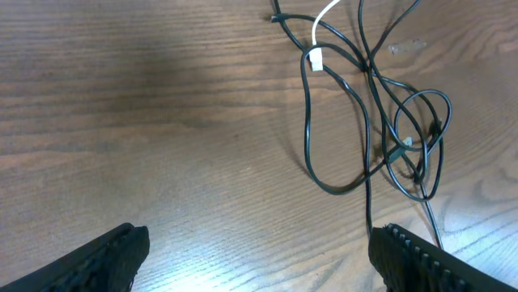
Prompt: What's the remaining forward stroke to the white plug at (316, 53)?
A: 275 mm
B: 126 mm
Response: A

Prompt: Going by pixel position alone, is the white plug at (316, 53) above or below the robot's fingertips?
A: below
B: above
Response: B

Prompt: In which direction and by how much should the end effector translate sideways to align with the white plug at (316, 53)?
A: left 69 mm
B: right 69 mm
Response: B

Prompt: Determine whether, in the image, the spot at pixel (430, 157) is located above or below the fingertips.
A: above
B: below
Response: A

